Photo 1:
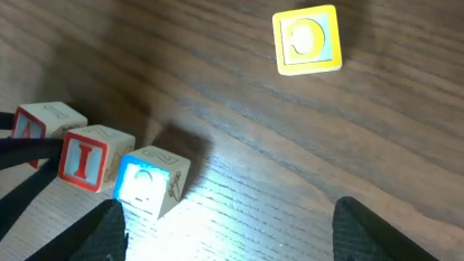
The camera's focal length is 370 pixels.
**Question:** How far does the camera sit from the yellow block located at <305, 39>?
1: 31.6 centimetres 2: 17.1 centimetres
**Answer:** 2

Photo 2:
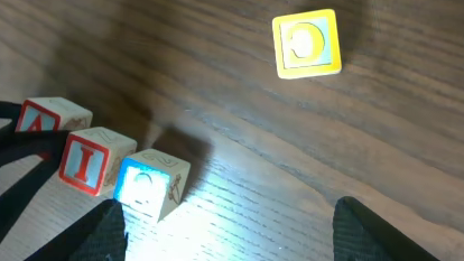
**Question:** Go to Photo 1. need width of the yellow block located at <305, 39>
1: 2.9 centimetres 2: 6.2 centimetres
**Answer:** 1

